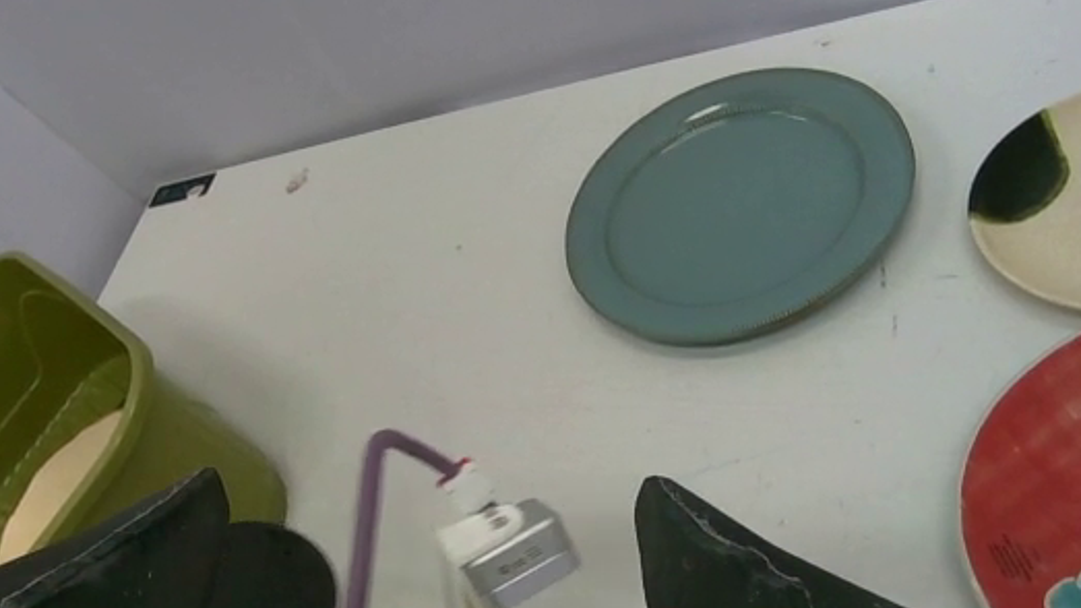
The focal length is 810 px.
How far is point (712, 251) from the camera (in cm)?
52.2
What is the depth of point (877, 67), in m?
0.537
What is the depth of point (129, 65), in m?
0.822
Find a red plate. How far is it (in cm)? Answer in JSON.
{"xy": [1044, 472], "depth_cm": 36.0}
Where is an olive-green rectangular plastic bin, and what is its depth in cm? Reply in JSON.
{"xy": [19, 360], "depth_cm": 76.8}
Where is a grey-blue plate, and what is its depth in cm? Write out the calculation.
Pixel: (745, 199)
Edges: (578, 287), (903, 124)
Size in pixels = sqrt((903 - 578)**2 + (287 - 124)**2) = 364 px
Actual size ~ 21.8 cm
Distance = focal length * actual size / size in pixels = 810 * 21.8 / 364 = 48.5 cm
